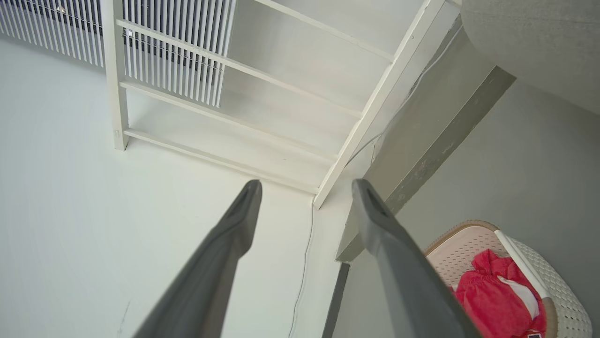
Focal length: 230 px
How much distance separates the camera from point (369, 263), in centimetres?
89.7
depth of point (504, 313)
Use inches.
13.5
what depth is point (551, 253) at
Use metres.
0.372
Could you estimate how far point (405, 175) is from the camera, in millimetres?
743
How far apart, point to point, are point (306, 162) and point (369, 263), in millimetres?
490
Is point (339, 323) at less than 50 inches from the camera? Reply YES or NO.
YES
